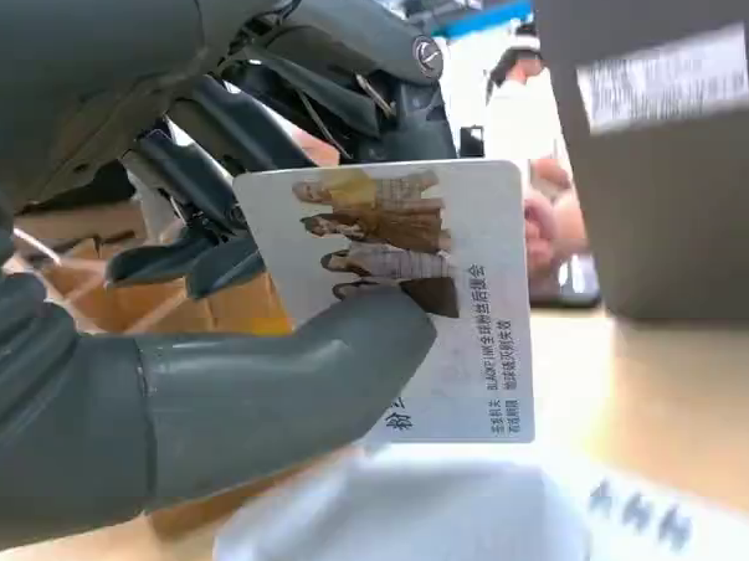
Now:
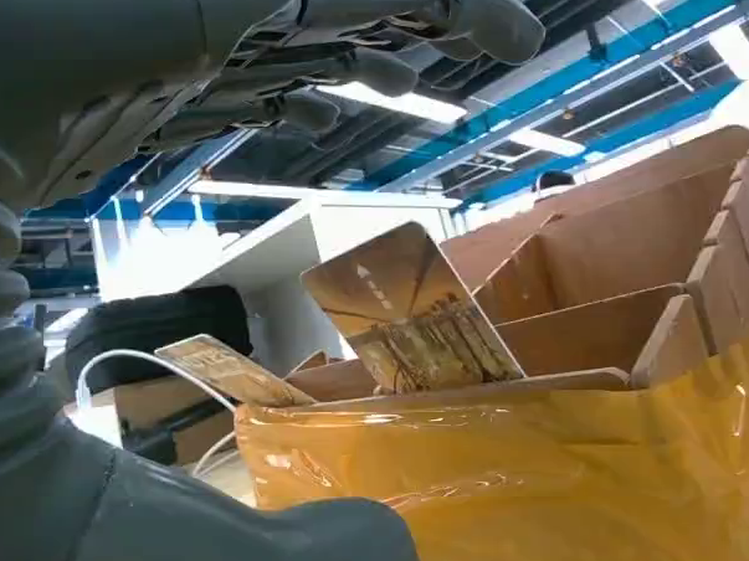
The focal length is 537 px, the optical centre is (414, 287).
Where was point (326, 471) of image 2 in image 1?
out of view
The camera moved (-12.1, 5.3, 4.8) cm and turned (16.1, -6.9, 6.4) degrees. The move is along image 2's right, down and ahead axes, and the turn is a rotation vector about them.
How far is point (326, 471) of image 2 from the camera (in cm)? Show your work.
In image 1: out of view, so can't triangulate
Estimated depth ≈ 18.7 cm
